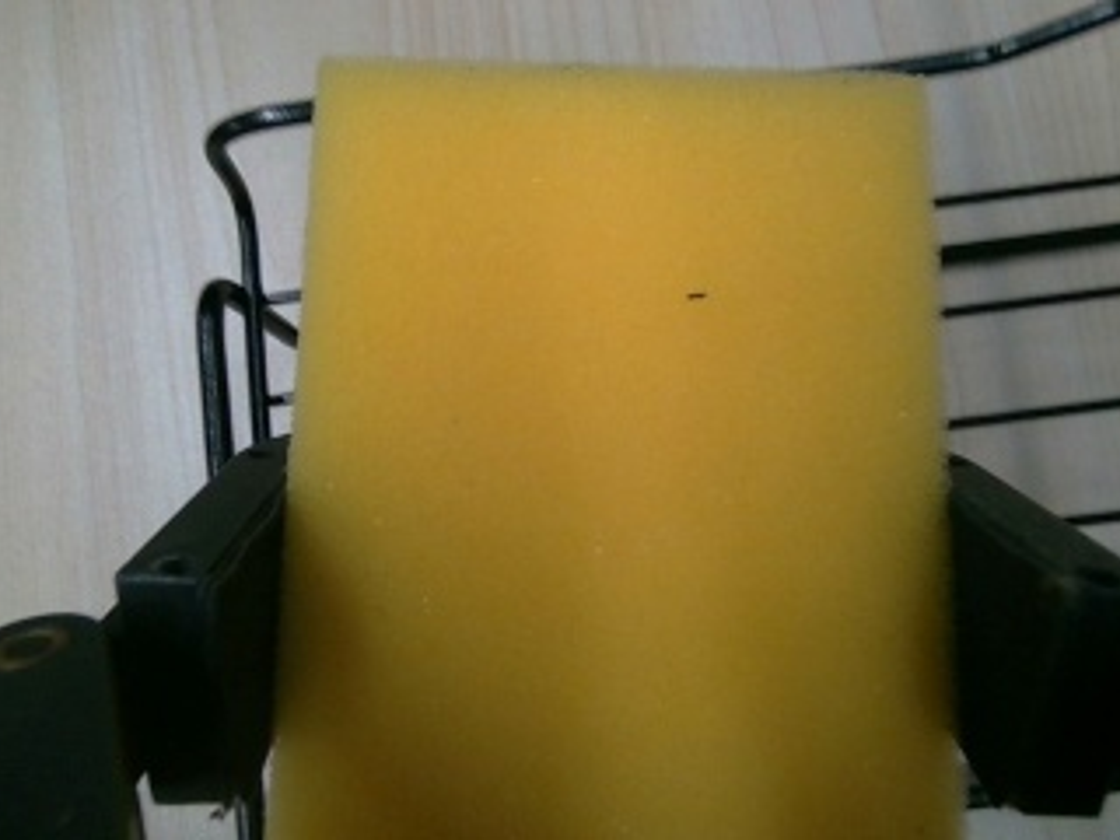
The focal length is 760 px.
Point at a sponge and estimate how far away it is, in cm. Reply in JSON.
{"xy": [614, 435], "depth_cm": 7.6}
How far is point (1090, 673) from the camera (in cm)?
6.4
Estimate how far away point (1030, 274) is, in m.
0.156
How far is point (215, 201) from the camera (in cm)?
16.7
